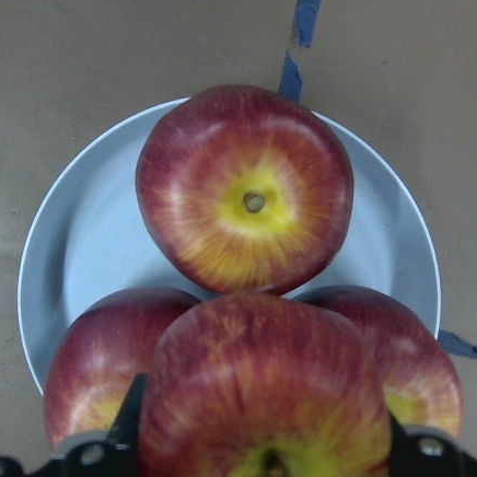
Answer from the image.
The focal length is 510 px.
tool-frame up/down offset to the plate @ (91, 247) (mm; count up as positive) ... 35
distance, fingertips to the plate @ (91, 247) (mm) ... 110
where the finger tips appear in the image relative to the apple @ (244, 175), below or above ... below
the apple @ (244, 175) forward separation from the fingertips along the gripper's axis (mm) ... 12
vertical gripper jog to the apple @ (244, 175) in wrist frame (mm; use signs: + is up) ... 70
